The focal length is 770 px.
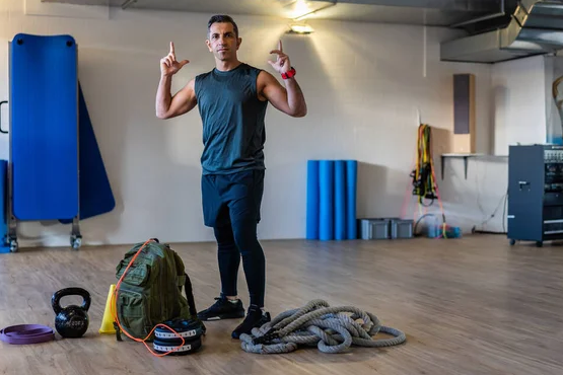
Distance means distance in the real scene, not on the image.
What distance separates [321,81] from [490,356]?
19.8 feet

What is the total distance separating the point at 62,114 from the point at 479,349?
17.3ft

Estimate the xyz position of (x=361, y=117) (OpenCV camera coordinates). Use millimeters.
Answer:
(988, -869, 9468)

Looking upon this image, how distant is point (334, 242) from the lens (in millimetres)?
8745

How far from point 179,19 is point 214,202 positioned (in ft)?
16.5

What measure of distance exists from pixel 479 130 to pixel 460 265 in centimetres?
363

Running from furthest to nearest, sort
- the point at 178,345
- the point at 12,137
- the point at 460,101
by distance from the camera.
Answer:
the point at 460,101, the point at 12,137, the point at 178,345

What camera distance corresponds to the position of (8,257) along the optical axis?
23.8 feet

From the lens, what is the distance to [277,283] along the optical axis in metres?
5.74

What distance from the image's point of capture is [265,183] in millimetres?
8930

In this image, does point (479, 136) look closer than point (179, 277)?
No

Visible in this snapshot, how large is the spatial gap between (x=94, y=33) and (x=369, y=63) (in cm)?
333

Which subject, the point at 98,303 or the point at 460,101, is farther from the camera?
the point at 460,101

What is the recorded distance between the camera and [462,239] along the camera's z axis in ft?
30.2

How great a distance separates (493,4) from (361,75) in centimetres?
175

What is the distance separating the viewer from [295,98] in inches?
149

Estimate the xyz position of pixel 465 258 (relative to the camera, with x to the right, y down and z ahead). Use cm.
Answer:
(175, 68, 731)

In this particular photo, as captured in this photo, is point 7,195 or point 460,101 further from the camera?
point 460,101

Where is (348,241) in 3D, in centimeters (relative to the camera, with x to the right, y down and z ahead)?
(77, 63, 886)

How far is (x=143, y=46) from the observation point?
842 centimetres

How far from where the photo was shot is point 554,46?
8.67m

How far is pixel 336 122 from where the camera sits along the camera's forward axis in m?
9.34

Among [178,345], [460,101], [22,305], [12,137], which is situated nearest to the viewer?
[178,345]
